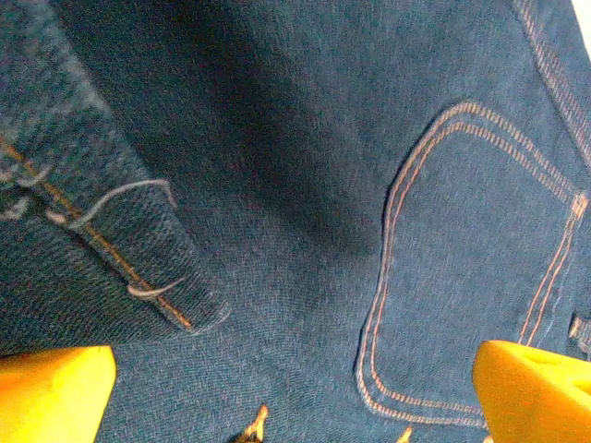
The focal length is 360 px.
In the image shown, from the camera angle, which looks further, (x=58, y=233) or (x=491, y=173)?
(x=491, y=173)

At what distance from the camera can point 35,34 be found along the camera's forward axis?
63mm

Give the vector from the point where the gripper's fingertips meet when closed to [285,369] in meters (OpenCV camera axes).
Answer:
(-0.002, 0.015, 0.029)

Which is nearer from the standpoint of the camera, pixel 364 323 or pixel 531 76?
pixel 364 323

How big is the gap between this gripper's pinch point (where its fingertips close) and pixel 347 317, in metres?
0.043

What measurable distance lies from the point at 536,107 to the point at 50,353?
21.8cm

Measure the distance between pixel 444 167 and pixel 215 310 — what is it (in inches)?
4.39

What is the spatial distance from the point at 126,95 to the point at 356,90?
0.074 meters

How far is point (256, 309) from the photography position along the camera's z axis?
11.4 cm

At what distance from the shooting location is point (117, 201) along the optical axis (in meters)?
0.075

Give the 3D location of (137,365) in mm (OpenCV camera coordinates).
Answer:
(-42, 39, 100)

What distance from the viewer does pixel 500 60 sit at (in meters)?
0.158

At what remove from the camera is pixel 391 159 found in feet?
0.452

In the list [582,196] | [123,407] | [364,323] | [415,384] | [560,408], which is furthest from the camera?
[582,196]

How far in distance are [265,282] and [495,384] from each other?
0.067 metres

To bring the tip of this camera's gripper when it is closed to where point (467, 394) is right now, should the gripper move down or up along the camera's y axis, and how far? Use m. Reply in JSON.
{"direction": "down", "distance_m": 0.052}

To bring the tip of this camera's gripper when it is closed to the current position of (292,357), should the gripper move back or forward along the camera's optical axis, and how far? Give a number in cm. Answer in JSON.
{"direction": "forward", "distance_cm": 2.9}

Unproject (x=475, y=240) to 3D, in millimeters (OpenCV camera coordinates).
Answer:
(87, 7, 169)

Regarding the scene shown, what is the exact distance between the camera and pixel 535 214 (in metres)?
0.190

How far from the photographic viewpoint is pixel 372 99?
0.129m

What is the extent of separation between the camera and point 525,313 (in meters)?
0.199

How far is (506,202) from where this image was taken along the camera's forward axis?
0.578 feet

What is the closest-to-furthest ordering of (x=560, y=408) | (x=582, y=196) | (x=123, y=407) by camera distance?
(x=560, y=408), (x=123, y=407), (x=582, y=196)

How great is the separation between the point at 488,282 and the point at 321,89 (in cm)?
13.1

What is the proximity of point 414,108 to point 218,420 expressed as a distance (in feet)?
0.428

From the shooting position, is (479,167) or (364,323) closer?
(364,323)

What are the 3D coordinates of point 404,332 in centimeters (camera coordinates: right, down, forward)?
(4.9, 4.7, 15.6)
